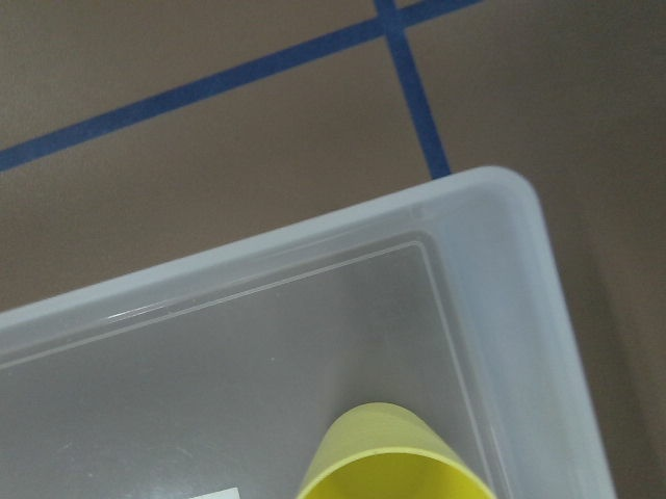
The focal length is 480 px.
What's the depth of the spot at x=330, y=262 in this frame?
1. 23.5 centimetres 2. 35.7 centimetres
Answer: 1.
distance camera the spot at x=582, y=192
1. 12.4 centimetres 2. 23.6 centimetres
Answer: 2.
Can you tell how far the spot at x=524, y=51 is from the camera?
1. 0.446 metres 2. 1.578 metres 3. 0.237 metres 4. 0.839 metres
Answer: 3.
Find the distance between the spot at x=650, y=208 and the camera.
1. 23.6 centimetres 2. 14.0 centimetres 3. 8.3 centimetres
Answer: 1.
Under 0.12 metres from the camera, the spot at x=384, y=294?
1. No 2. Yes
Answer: 1.
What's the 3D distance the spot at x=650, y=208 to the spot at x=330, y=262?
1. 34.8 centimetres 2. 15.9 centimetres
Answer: 2.
